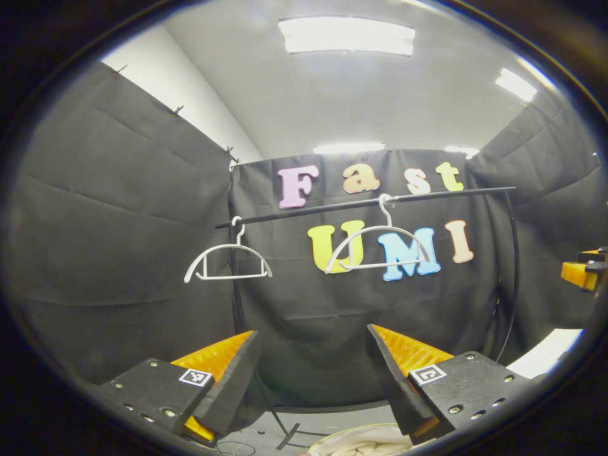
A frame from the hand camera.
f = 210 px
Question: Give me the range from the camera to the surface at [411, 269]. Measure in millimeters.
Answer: 926 millimeters

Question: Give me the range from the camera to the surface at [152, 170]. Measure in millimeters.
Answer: 784 millimeters

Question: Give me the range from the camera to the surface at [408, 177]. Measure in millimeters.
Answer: 1048 millimeters

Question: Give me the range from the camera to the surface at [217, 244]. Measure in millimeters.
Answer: 1201 millimeters

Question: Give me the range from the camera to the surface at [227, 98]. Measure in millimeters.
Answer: 2087 millimeters

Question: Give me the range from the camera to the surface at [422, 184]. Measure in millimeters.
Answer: 1007 millimeters

